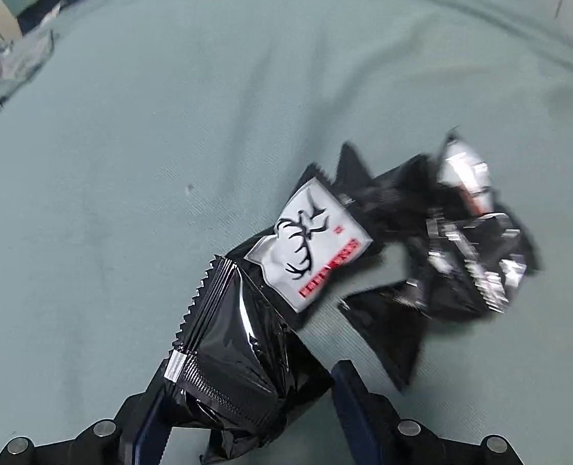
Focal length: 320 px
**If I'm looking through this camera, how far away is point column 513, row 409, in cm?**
About 12.7 cm from the camera.

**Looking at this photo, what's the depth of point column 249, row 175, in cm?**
19.5 cm or so.

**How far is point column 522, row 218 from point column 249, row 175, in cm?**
Somewhere around 18.8 cm.

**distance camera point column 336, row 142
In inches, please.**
I'd say 8.0 in.

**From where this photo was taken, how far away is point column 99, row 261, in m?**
Around 0.179 m.

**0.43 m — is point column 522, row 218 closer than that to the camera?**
yes

